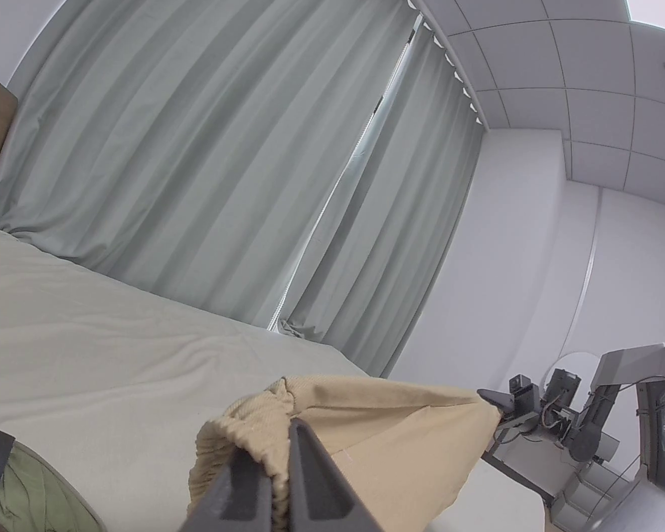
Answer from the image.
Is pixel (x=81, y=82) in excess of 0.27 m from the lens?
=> Yes
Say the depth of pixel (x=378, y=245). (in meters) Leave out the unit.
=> 1.78
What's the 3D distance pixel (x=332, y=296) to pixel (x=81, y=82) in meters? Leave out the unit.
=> 1.61
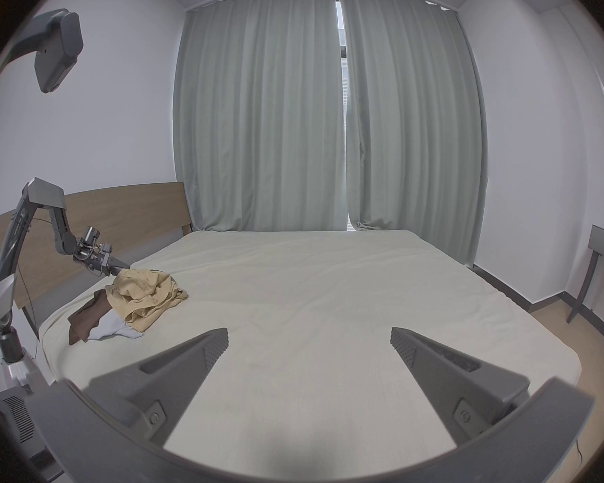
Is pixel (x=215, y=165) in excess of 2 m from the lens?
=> No
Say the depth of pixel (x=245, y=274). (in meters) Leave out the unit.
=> 0.77
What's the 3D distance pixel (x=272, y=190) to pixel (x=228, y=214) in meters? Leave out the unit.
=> 0.45
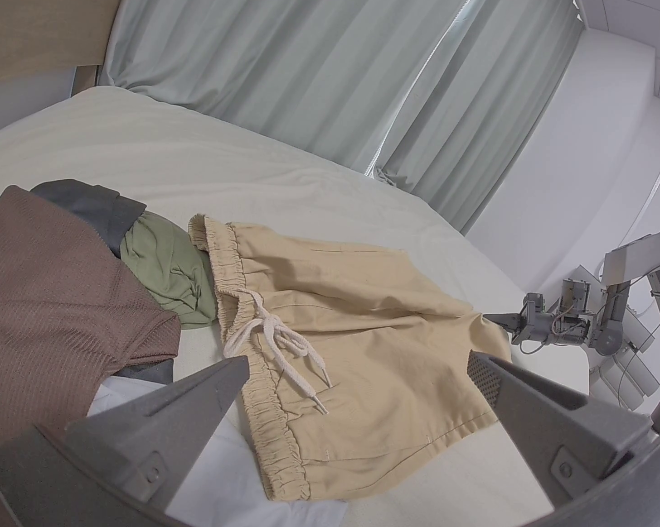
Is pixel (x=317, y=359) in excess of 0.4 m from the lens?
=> No
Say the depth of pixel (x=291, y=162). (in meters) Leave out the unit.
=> 0.80
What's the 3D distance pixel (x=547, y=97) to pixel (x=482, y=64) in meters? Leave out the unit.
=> 1.05
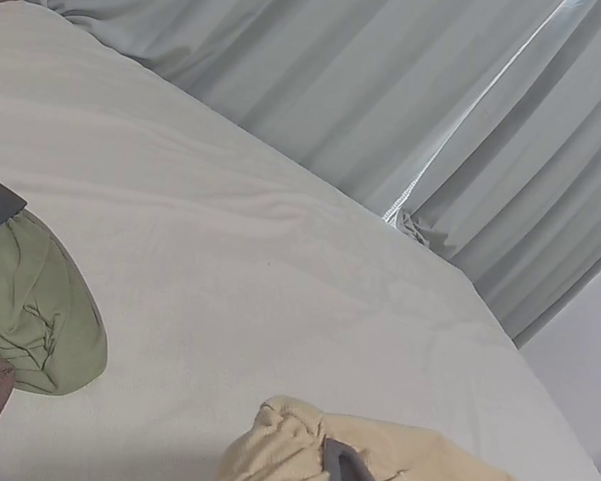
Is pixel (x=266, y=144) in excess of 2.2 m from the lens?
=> No
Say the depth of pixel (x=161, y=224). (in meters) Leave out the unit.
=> 0.44
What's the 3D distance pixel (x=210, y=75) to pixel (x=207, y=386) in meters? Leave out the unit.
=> 1.00
